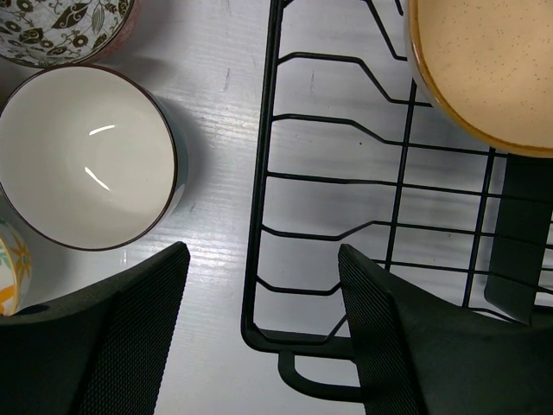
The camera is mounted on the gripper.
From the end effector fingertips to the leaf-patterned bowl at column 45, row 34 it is 23.0 centimeters.
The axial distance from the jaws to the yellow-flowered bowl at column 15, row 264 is 3.5 centimeters.
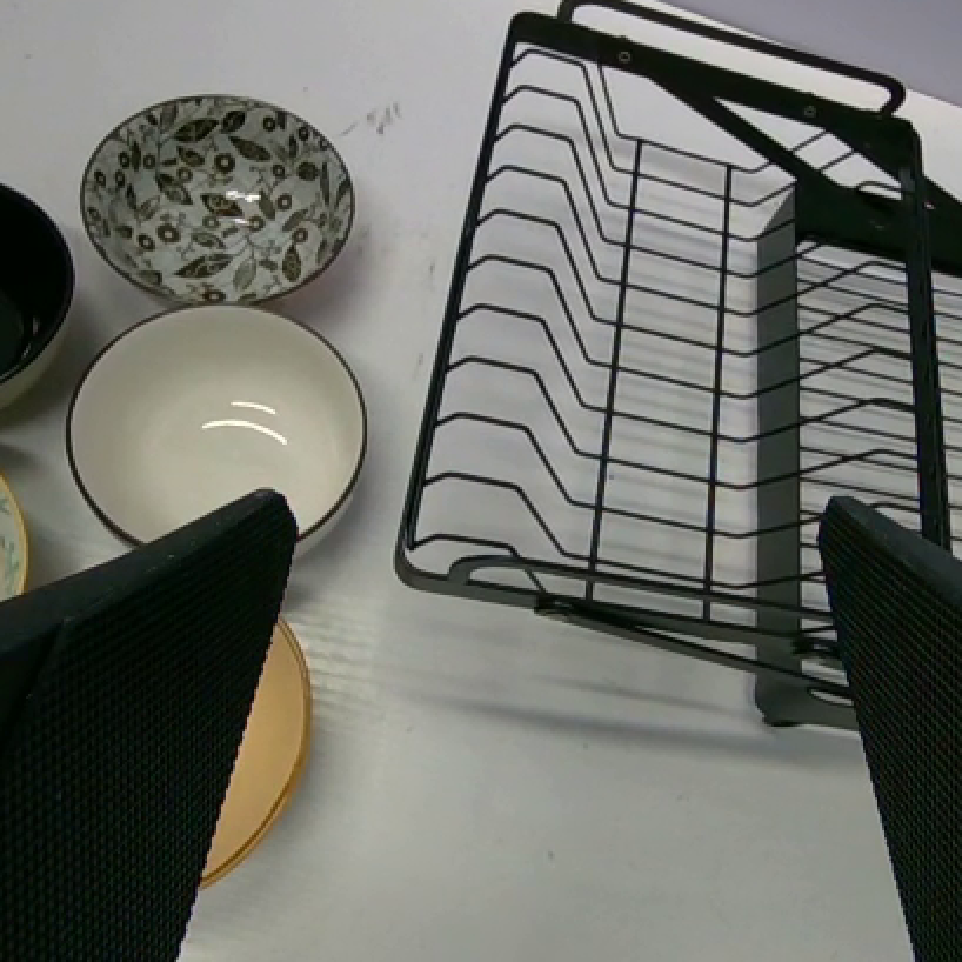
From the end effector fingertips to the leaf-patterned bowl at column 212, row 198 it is 38.6 centimeters.
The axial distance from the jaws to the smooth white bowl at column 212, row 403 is 17.8 centimeters.
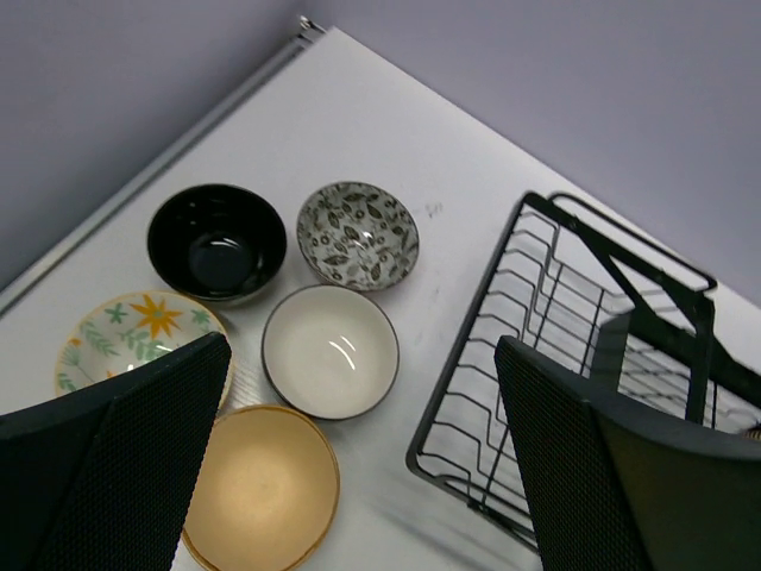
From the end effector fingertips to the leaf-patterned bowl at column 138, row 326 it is 29.9 centimeters.
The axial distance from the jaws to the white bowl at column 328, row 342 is 15.2 centimeters.
